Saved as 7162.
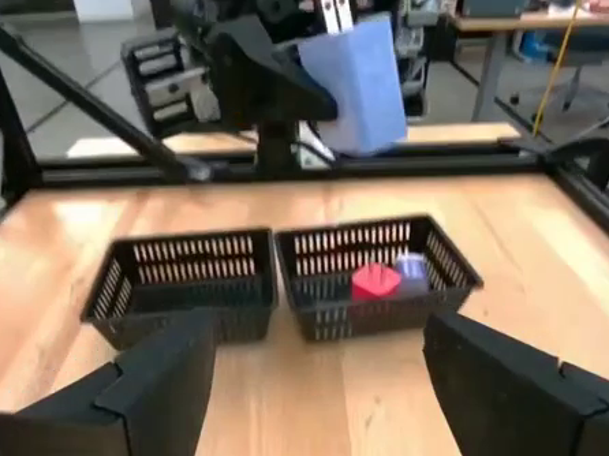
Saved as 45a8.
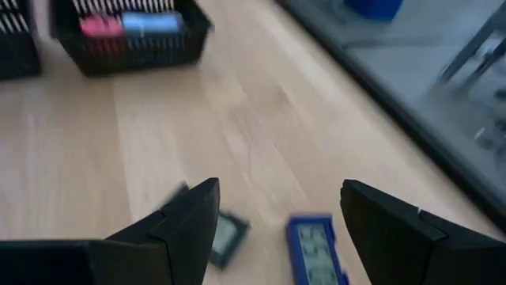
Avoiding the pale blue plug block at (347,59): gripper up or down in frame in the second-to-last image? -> Down.
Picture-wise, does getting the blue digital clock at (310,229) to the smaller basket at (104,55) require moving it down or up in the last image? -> Up.
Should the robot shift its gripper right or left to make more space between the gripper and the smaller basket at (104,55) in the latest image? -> Right.
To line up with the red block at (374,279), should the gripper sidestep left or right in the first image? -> Right.
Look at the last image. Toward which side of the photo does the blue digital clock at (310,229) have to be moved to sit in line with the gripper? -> Left.
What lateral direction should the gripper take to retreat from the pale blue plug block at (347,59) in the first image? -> Left.
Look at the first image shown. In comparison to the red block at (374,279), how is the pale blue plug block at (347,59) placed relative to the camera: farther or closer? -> Closer.
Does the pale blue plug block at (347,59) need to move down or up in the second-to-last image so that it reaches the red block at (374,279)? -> Down.
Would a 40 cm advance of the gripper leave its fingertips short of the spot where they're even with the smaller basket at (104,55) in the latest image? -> No.
